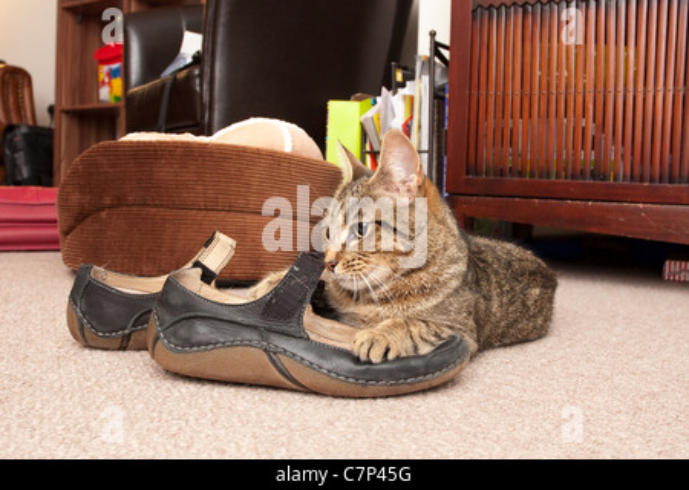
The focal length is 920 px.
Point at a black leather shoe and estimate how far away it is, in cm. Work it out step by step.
Pixel: (280, 340)
Endpoints: (152, 316), (455, 374)
Size in the image = √((455 - 152)² + (374 - 316)²) = 309 px
True size ≈ 24.5 cm
Distance from the camera = focal length × true size / size in the image = 920 × 24.5 / 309 = 72.9 cm
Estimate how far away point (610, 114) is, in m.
1.258
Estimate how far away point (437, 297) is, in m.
0.835
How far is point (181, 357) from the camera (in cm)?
73.7
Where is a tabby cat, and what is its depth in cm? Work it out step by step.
Pixel: (420, 265)
Endpoints: (328, 210), (539, 336)
Size in the image = √((539 - 328)² + (336 - 210)²) = 246 px
True size ≈ 22.6 cm
Distance from the camera = focal length × true size / size in the image = 920 × 22.6 / 246 = 84.5 cm
